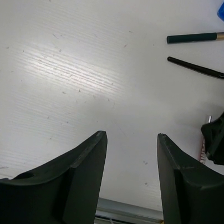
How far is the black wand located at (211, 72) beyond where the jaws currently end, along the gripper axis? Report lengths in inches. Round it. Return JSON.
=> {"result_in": 9}
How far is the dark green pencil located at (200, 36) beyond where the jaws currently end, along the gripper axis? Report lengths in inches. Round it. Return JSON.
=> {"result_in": 11}
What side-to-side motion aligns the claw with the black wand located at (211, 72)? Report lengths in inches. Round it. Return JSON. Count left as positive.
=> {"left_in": -5}
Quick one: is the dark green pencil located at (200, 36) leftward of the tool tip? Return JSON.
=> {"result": false}
